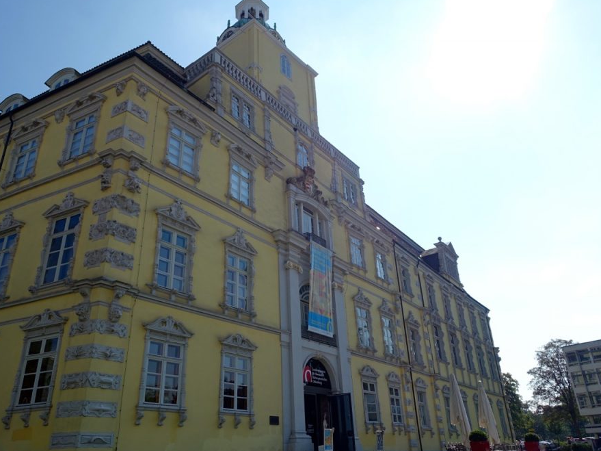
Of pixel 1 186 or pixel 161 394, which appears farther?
pixel 1 186

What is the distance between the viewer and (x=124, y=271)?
49.1ft

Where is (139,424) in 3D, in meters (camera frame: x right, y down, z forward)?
(-4.80, 5.93, 13.75)

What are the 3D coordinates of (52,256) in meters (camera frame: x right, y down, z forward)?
(-8.70, 1.10, 16.04)

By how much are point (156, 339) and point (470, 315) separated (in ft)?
132

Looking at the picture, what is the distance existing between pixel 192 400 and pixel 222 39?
26.7 meters

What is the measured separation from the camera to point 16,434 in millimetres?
13332

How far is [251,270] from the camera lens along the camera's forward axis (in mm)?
20545

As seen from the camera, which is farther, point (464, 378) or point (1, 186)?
point (464, 378)

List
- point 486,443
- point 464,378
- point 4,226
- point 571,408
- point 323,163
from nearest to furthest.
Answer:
point 4,226 → point 486,443 → point 323,163 → point 464,378 → point 571,408

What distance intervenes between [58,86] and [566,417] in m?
84.2

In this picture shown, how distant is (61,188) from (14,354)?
6.14 meters

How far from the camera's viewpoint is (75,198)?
53.9 ft

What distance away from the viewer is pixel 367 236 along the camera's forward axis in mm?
32660

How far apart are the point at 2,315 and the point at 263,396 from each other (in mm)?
10088

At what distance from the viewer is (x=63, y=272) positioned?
1548cm

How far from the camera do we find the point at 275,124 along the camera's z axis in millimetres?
26853

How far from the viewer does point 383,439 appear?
25725mm

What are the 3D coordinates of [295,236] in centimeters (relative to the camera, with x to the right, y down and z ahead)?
(-28, 55, 2355)

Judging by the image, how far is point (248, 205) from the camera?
862 inches

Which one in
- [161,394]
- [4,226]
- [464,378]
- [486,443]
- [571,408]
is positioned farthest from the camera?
[571,408]

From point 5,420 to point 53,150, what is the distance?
1036 cm

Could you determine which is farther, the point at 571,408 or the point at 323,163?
the point at 571,408
